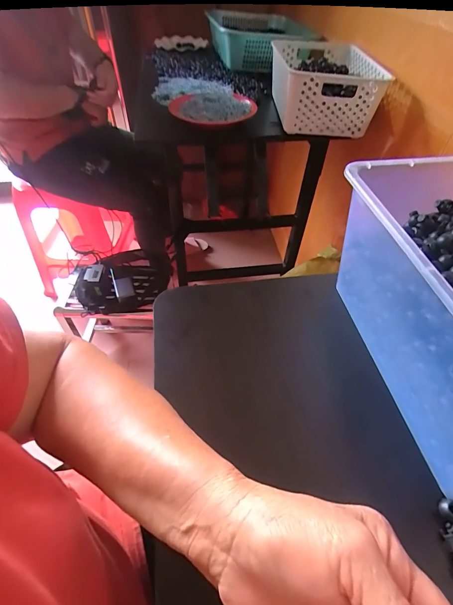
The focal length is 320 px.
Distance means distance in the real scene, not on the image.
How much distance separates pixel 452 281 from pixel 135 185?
973mm

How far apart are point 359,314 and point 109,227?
1424 millimetres

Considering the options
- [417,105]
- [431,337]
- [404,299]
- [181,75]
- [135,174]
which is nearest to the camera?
[431,337]

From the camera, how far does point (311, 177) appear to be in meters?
0.857

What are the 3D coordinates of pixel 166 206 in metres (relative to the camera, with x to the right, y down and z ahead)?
(-0.201, -0.323, 1.079)

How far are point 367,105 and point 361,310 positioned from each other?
54.3 cm

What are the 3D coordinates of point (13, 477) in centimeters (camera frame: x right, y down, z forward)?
(-12.8, 10.5, 19.3)

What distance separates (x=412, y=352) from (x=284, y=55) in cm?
92.5

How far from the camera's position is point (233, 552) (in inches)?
6.47

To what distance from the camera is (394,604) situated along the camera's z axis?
0.434 ft

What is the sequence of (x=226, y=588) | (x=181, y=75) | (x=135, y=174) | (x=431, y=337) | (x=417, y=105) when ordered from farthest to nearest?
(x=181, y=75), (x=135, y=174), (x=417, y=105), (x=431, y=337), (x=226, y=588)

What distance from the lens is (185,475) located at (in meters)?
0.198

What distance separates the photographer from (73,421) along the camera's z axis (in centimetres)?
24.8

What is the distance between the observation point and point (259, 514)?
6.64 inches

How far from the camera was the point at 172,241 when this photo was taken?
1009 mm

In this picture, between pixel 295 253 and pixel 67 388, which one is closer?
pixel 67 388

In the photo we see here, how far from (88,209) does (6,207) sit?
118.8 cm

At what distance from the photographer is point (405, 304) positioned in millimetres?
260

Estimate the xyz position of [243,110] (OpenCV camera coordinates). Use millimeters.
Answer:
(41, -468, 785)

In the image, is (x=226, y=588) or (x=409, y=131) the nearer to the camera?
(x=226, y=588)

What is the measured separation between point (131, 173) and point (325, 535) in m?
1.035

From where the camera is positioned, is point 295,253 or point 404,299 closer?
point 404,299

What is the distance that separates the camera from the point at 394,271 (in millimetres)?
271
